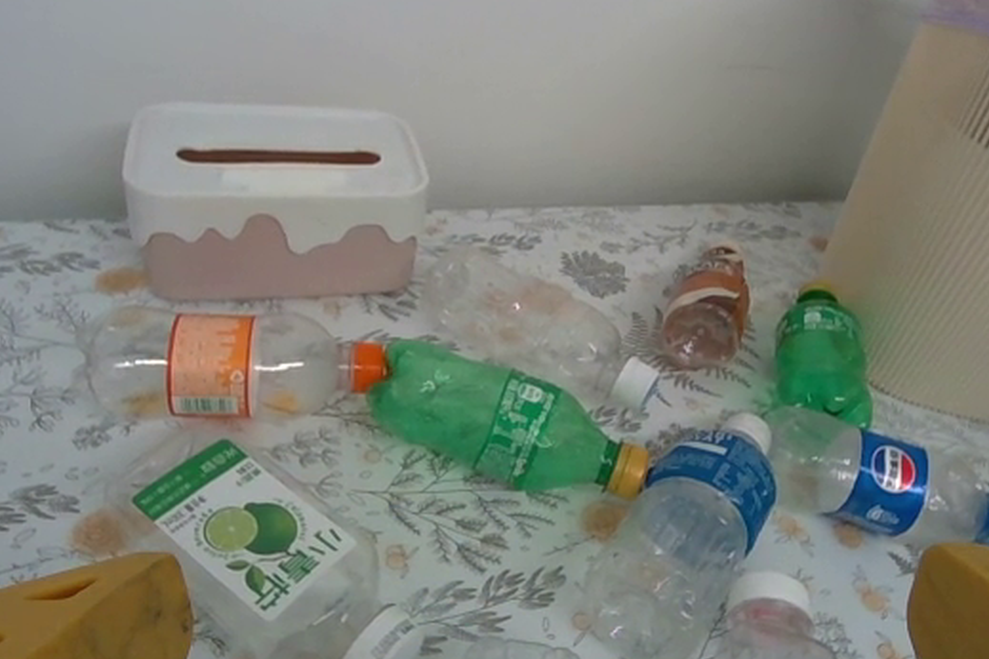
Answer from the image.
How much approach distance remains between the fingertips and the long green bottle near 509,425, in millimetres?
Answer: 269 millimetres more.
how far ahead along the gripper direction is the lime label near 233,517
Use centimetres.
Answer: The lime label near 233,517: 19.8 centimetres.
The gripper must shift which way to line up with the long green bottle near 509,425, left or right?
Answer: Left, as far as I can tell.
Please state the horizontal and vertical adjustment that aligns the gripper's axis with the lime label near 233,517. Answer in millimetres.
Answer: You'd move 142 millimetres left and 163 millimetres down.
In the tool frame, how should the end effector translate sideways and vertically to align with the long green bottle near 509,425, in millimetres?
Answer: Move 18 millimetres left and 160 millimetres down.
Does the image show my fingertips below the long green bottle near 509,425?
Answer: Yes.
